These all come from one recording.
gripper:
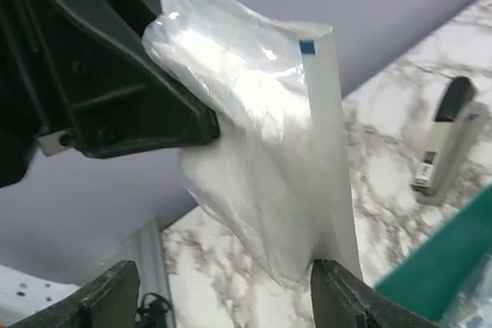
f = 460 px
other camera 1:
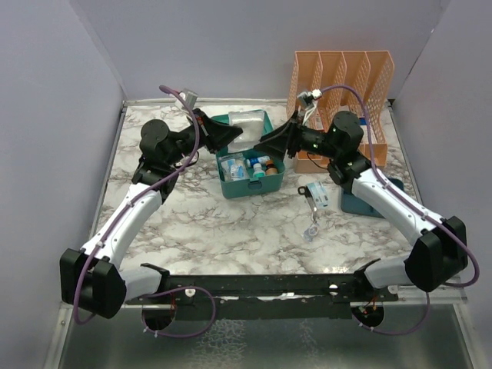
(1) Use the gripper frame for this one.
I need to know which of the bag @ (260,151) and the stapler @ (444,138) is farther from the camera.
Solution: The stapler.
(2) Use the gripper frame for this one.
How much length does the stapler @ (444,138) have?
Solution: 6 inches.
